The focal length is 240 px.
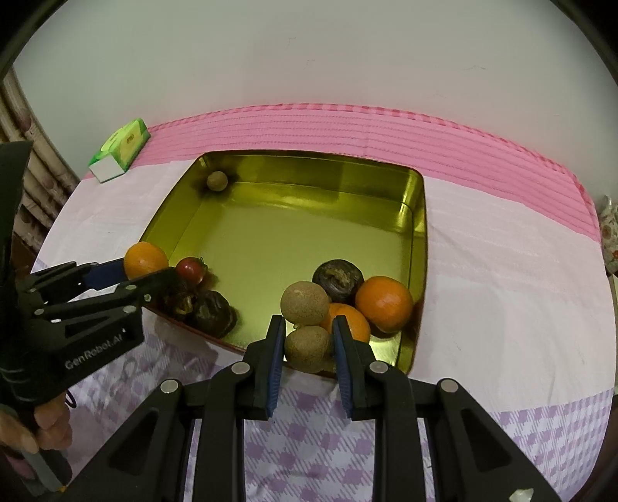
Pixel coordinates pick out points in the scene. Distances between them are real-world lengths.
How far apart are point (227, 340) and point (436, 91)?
0.436 metres

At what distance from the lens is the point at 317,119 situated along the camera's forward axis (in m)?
0.321

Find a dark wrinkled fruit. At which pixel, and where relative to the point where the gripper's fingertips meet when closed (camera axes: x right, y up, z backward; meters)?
[338, 278], offset (0.021, 0.025, -0.039)

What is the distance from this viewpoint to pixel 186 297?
17.3 cm

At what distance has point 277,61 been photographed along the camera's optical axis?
28.7 cm

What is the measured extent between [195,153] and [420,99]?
37.3 centimetres

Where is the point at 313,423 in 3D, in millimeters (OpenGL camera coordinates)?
(5, -116, -144)

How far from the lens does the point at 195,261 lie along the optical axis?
19.6 cm

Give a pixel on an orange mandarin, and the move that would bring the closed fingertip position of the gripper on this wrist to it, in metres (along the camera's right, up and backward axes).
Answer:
[144, 260], offset (-0.117, 0.038, -0.013)

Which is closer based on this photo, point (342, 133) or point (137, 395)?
point (137, 395)

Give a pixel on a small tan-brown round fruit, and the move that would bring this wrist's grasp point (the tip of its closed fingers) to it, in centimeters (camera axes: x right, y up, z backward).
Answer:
[306, 347], offset (-0.1, -0.3, 2.4)

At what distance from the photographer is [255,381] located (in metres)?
0.073

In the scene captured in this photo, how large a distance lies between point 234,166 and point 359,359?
9.42 inches

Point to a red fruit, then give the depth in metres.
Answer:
[191,269], 0.191 metres

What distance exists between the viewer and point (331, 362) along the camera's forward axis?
0.362ft

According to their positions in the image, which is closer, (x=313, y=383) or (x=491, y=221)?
(x=313, y=383)

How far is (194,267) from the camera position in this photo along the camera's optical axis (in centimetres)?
19.2

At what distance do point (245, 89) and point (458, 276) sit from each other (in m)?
0.441

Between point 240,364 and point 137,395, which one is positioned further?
point 137,395

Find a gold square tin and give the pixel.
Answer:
[418,247]

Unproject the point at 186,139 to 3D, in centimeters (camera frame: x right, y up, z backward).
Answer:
(-22.3, 22.7, -35.7)

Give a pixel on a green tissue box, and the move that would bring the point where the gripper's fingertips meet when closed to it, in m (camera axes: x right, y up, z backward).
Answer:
(119, 148), offset (-0.370, 0.260, -0.189)

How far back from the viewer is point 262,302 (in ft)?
0.639
